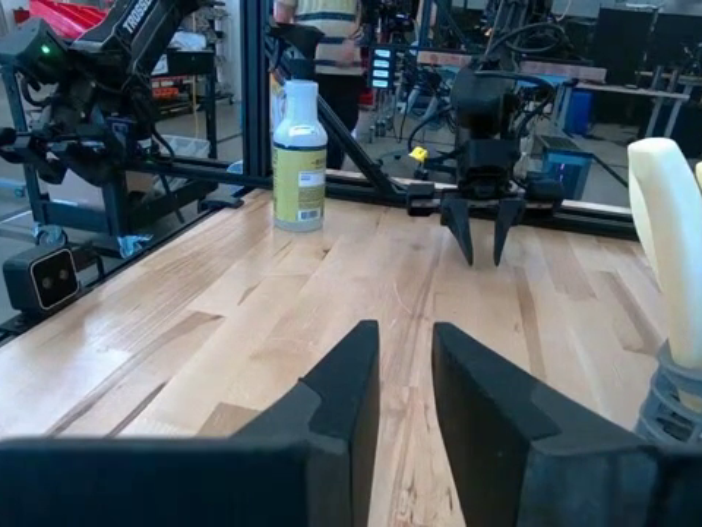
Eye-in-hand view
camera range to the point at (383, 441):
0.309 meters.
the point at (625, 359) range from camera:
0.410 meters.
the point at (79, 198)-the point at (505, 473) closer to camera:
The point at (505, 473).
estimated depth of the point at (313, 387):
0.072 meters.
